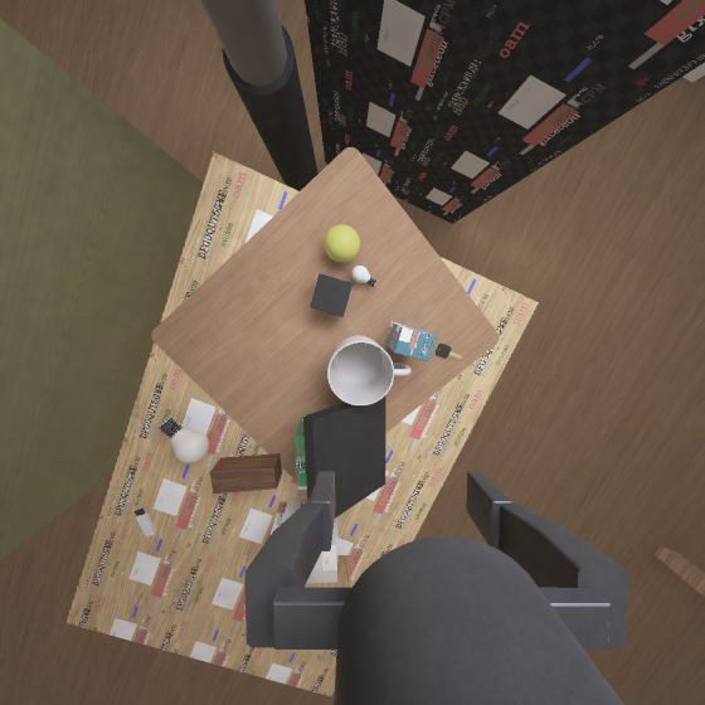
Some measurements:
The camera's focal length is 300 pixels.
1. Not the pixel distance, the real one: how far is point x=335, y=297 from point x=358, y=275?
0.051 m
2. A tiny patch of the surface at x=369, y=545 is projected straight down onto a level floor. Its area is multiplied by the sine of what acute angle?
90 degrees
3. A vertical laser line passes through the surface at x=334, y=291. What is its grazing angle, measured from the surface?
90 degrees
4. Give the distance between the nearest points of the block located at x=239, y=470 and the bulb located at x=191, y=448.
0.022 m
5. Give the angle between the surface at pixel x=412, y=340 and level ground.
0 degrees
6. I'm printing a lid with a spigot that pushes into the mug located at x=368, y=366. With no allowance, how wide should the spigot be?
0.084 m
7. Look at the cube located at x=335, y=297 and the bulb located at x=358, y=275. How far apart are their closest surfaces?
0.006 m
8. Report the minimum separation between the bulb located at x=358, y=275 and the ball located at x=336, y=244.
0.012 m
